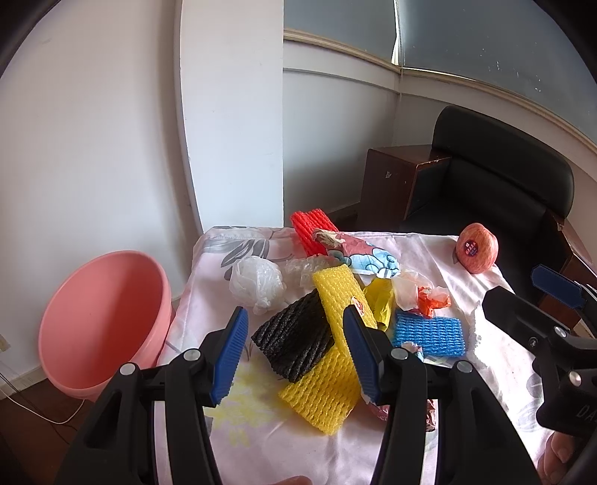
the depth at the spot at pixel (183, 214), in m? 0.638 m from the camera.
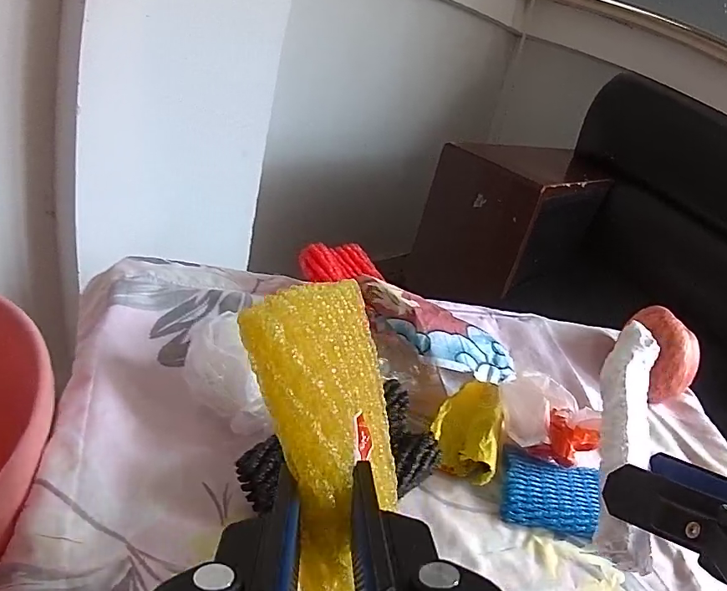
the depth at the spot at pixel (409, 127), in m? 1.273 m from the camera.
